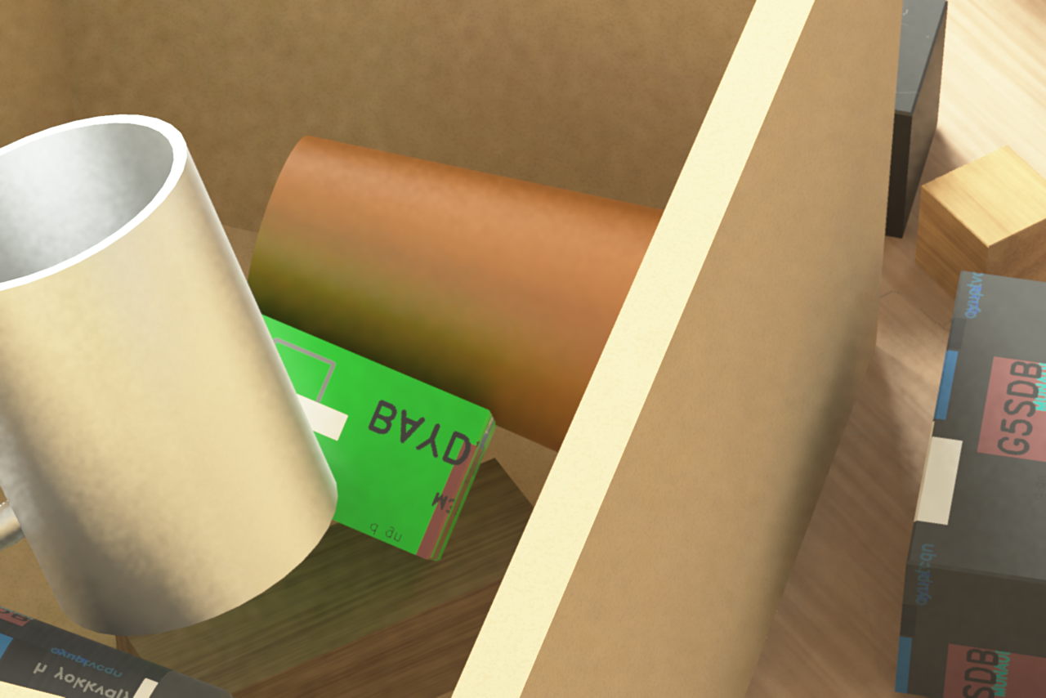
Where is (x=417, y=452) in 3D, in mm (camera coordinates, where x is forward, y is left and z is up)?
(1075, 27, -26)

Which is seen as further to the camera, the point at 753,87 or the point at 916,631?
the point at 916,631

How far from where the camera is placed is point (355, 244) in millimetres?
1111

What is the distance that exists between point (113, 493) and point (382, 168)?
16.4 cm

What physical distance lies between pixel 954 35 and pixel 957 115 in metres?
0.04

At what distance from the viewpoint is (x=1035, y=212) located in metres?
1.25

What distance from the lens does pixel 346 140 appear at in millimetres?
1246

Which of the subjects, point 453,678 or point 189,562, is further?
point 453,678

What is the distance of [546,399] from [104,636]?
0.15 meters

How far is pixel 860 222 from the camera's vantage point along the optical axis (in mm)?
1175

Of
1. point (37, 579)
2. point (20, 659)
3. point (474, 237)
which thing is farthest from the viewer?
point (37, 579)

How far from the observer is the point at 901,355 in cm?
125.2

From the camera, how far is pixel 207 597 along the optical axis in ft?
3.31

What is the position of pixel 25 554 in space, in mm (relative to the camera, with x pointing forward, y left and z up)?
(1193, 140, -58)

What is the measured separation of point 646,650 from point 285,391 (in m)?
0.11

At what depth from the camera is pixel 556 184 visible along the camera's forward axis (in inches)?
48.49

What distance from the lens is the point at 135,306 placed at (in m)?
0.97
